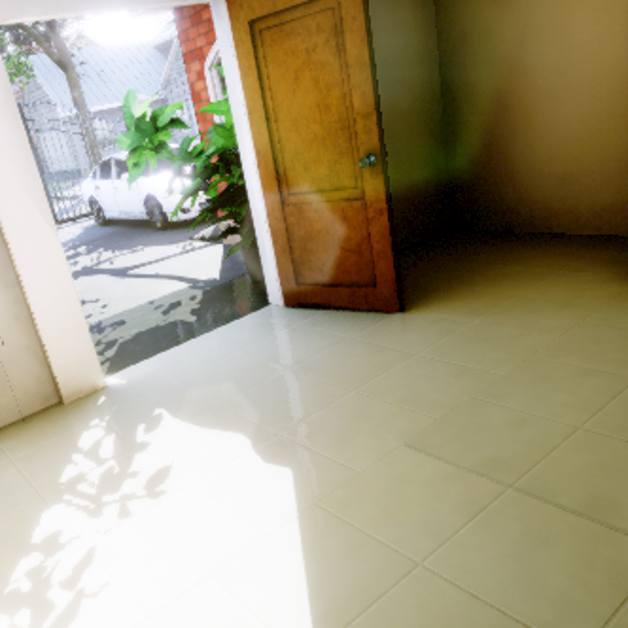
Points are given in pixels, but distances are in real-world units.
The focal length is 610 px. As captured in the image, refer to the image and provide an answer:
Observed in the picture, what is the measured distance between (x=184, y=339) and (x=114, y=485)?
5.79 feet

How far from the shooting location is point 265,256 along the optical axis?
4.57 metres

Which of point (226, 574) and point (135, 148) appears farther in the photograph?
point (135, 148)

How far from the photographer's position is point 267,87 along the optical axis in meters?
3.99

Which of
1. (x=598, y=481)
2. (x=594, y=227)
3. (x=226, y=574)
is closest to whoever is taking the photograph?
(x=226, y=574)

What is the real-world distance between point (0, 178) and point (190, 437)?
1.74 m

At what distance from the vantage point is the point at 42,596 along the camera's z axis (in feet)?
6.57

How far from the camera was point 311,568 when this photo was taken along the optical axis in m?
1.98

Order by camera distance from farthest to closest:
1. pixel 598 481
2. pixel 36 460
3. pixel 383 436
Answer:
1. pixel 36 460
2. pixel 383 436
3. pixel 598 481

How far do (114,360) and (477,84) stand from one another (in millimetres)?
3679

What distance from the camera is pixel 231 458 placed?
268cm

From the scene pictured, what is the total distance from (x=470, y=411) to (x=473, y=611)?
114 cm

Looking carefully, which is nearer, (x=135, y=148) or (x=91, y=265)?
(x=135, y=148)

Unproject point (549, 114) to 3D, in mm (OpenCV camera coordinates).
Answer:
(1751, -1495, 4923)

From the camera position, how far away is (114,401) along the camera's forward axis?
3.46 m

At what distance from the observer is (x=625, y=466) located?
7.45 ft

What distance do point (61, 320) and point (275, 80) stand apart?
2.03m

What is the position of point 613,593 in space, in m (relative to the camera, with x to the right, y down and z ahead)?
(0.82, 0.78, 1.75)

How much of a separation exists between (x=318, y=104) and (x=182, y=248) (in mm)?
5724

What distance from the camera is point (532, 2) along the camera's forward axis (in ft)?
15.6

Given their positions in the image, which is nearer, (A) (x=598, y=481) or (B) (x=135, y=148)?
(A) (x=598, y=481)

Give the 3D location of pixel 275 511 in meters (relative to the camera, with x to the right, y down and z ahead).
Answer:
(-0.16, 0.77, 2.28)

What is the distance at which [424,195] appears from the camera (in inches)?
220
